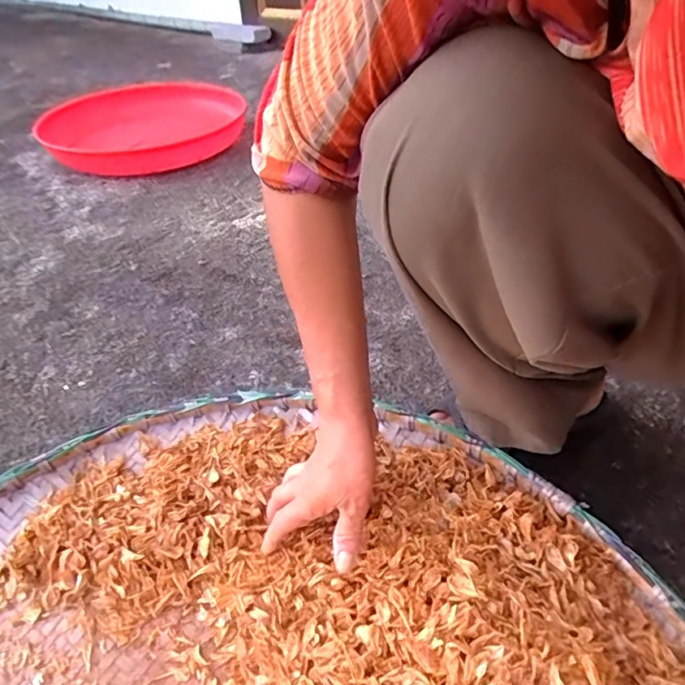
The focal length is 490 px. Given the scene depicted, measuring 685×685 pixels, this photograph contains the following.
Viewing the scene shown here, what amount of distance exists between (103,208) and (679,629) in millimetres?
1153

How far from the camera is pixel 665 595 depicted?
1.243 ft

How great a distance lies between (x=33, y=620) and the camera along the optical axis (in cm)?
42.0

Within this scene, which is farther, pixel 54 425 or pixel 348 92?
pixel 54 425

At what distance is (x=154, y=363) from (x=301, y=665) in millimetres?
442

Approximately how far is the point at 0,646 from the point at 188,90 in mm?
1553

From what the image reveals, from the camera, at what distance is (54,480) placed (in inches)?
20.49

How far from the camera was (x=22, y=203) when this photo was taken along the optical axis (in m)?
1.102

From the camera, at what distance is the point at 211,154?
1192mm

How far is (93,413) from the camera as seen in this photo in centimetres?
61.6

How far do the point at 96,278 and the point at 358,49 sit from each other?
0.744 m

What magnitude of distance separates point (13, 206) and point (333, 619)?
1138 millimetres

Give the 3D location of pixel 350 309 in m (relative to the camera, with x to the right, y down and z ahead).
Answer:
(0.006, -0.025, 0.365)

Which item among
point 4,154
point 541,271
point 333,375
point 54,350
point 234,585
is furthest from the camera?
point 4,154

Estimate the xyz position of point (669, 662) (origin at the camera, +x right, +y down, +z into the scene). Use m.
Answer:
(0.236, 0.230, 0.351)

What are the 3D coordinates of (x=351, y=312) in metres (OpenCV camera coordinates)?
(0.006, -0.022, 0.366)

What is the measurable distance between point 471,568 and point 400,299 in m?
0.447

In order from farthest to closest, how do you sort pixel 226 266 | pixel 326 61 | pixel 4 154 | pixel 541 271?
pixel 4 154 > pixel 226 266 > pixel 326 61 > pixel 541 271

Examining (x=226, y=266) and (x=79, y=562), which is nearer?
(x=79, y=562)

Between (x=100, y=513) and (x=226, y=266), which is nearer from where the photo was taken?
(x=100, y=513)

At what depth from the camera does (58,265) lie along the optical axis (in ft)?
2.918

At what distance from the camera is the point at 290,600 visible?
399 mm

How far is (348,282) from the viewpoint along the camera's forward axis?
36.3cm
